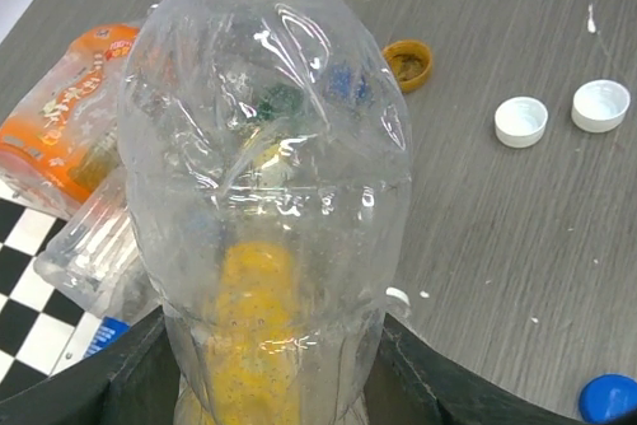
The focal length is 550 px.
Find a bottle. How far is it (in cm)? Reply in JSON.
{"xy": [262, 111], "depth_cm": 9.3}
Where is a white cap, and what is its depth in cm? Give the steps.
Position in the image: (599, 101)
Opposite edges: (601, 80), (601, 131)
Apparent span = 131 - 80 = 51 px
Real span ~ 3.3 cm
Depth = focal length * real span / apparent span = 550 * 3.3 / 51 = 35.6 cm
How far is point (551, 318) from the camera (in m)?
0.30
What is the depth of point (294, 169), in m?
0.09
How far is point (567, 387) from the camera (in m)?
0.29
